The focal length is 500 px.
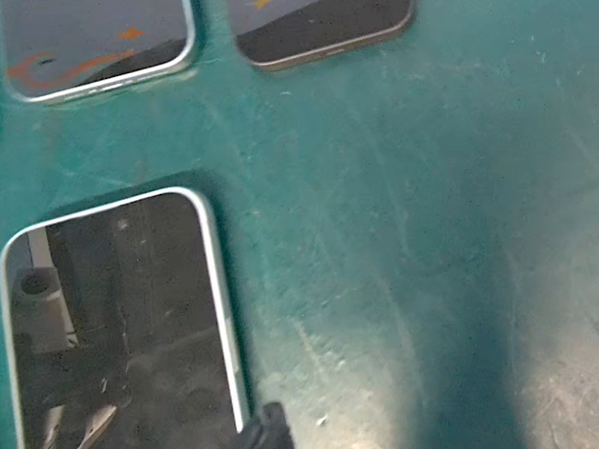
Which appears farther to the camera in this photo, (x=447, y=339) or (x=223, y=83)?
(x=223, y=83)

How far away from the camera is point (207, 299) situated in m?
0.20

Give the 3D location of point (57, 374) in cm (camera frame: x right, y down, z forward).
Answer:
(-7.6, 4.5, 22.0)

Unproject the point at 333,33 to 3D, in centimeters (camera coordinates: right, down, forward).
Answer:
(1.3, -7.0, 19.4)

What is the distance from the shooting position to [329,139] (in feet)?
0.65

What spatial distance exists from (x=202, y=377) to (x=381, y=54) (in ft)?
0.41

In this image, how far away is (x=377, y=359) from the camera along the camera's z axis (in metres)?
0.19

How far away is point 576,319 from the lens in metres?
0.17

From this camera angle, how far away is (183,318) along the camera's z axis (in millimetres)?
209

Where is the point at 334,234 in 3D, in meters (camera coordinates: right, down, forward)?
(0.014, 0.003, 0.195)

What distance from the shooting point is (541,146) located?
0.17 m

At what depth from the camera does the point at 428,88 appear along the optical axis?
0.19 meters

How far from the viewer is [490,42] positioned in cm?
17.9

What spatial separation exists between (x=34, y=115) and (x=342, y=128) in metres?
0.12

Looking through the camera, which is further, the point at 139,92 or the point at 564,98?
the point at 139,92

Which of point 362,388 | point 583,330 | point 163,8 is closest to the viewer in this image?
point 583,330

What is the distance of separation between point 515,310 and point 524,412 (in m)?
0.03

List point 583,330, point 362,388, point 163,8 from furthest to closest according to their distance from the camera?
point 163,8 > point 362,388 > point 583,330

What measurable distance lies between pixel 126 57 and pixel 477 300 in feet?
0.52

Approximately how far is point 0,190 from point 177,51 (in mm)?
80

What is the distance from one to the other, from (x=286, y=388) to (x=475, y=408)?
0.07 meters

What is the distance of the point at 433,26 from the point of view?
18.6 centimetres

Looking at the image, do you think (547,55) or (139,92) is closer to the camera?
(547,55)
